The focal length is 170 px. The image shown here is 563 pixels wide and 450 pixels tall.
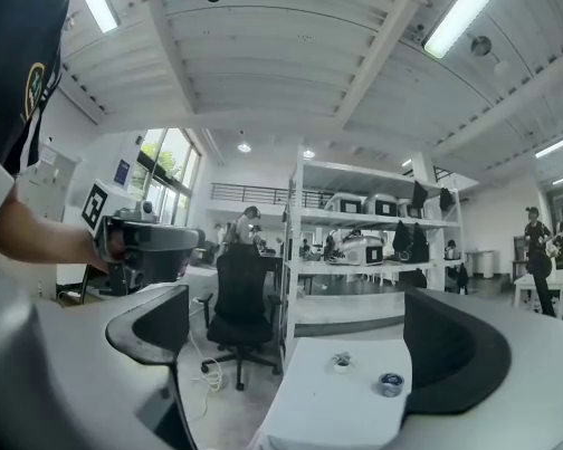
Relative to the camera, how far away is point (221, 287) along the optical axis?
1538 mm

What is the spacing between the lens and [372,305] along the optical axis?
139.7 cm

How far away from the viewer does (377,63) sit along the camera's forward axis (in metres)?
0.914

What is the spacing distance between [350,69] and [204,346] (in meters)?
3.192

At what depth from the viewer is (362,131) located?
1957 millimetres

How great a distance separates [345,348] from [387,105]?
97.08 inches

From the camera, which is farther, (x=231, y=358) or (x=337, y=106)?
(x=337, y=106)

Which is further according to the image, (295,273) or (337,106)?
(337,106)

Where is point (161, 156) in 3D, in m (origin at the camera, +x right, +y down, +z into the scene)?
(-3.224, -1.716, 3.807)

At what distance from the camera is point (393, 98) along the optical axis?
4.645 ft

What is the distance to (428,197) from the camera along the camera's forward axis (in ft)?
5.627

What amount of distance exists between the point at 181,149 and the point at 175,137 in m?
0.471

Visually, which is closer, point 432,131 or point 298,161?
point 298,161

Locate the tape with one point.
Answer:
[391,383]

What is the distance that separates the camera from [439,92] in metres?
1.091

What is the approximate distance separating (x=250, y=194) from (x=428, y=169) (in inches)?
221.71

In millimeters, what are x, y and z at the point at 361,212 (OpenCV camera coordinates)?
(733, -104, 1448)

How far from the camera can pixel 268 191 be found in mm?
6417
